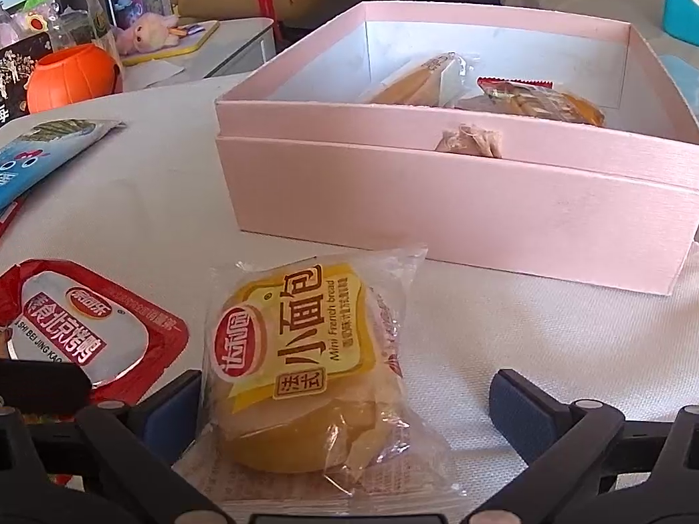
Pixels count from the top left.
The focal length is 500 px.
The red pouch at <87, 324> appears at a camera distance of 17.5 cm.
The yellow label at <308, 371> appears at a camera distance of 12.4 cm.
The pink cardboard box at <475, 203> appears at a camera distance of 18.2 cm.
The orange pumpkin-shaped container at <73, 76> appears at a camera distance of 58.8 cm.
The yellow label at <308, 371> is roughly 4.4 cm across.
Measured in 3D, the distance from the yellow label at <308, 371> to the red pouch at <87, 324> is 10.5 cm.
